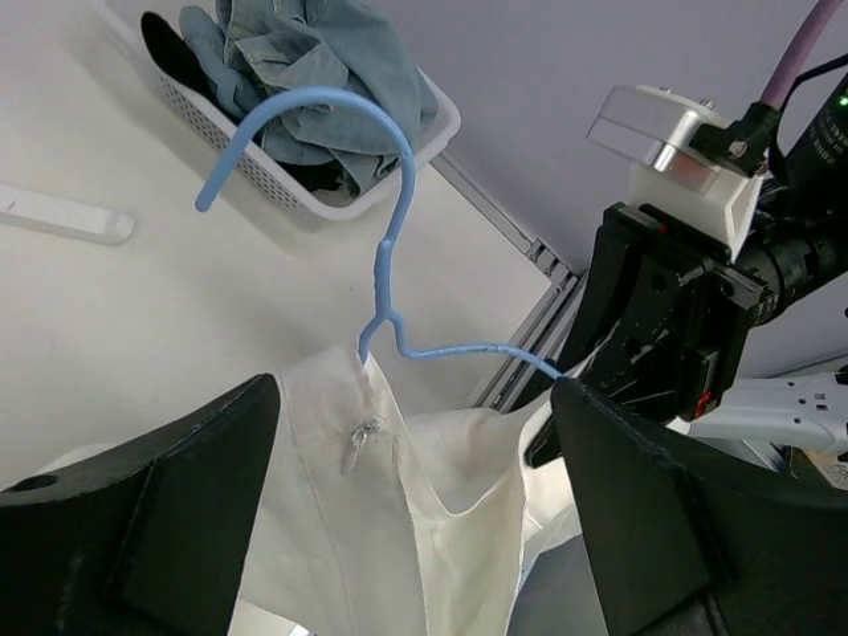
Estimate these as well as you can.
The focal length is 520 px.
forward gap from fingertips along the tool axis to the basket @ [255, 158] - 36.1 cm
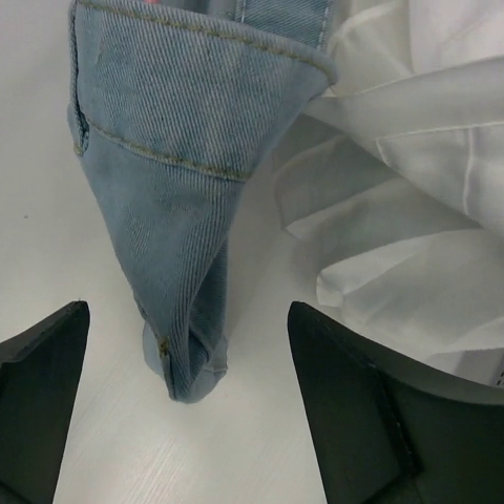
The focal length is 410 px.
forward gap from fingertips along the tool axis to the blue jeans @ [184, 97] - 3.0 cm
